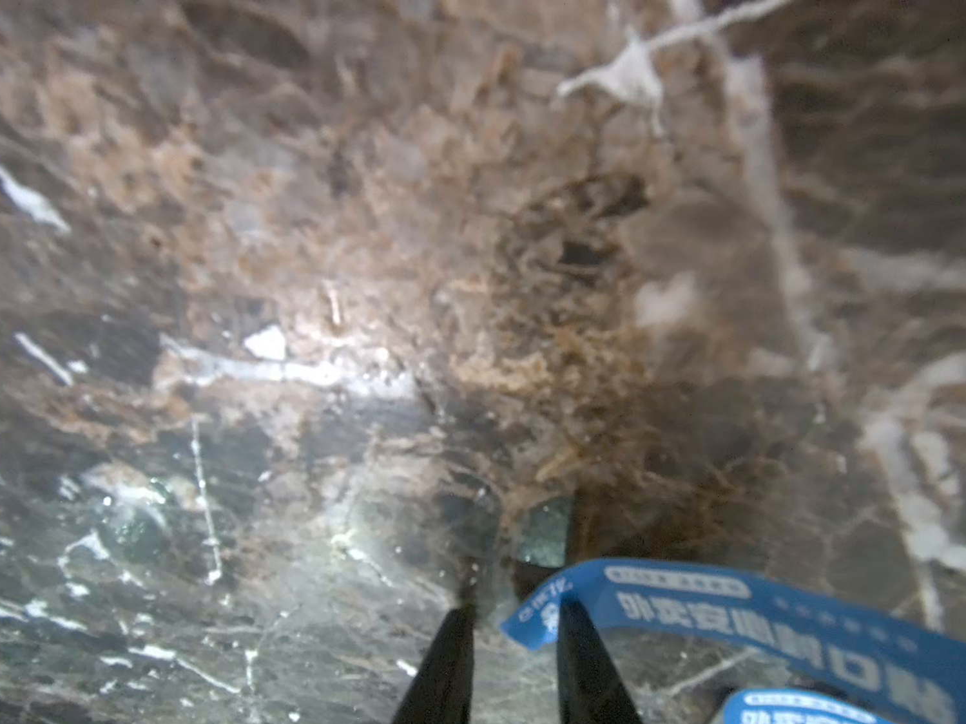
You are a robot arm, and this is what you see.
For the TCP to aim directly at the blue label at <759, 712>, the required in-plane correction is 0.059 m to the right and 0.026 m down.
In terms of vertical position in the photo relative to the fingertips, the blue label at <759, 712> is further down.
